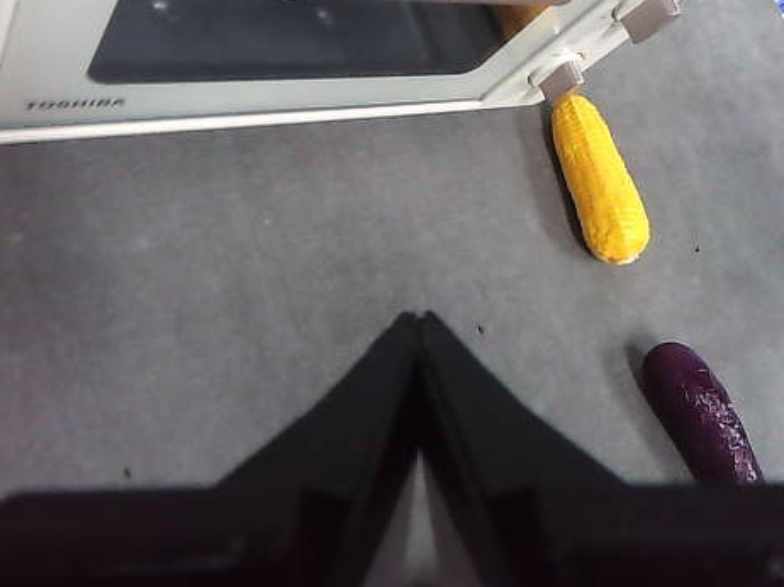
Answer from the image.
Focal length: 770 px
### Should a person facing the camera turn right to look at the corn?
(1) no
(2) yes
(1)

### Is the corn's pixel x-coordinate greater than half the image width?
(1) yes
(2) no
(1)

